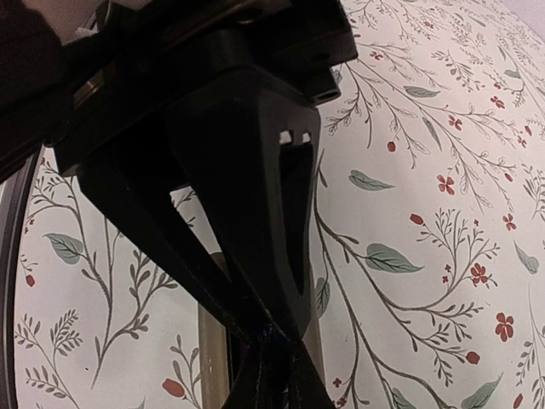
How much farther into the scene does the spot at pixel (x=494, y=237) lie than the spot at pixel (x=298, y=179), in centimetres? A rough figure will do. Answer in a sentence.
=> The offset in depth of the spot at pixel (x=494, y=237) relative to the spot at pixel (x=298, y=179) is 4 centimeters.
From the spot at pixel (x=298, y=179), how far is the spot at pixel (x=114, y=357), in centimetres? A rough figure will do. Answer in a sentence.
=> Taking depth into account, the spot at pixel (x=298, y=179) and the spot at pixel (x=114, y=357) are 12 centimeters apart.
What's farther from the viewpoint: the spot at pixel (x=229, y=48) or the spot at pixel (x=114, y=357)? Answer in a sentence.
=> Between the spot at pixel (x=229, y=48) and the spot at pixel (x=114, y=357), the object deeper in the scene is the spot at pixel (x=114, y=357).
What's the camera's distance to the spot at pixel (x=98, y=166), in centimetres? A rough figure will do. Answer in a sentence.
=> The spot at pixel (x=98, y=166) lies at roughly 6 centimeters from the camera.
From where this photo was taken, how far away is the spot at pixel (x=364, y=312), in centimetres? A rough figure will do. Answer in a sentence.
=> In this image, the depth of the spot at pixel (x=364, y=312) is roughly 12 centimeters.
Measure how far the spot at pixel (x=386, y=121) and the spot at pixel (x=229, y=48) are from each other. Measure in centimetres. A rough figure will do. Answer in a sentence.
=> In the real scene, the spot at pixel (x=386, y=121) and the spot at pixel (x=229, y=48) are separated by 16 centimeters, point to point.
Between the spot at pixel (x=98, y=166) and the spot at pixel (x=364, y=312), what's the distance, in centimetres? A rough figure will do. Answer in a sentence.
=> Measured point to point, the spot at pixel (x=98, y=166) and the spot at pixel (x=364, y=312) are 12 centimeters apart.
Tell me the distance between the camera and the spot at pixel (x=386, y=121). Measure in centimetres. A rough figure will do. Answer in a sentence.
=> The range from the camera to the spot at pixel (x=386, y=121) is 18 centimeters.
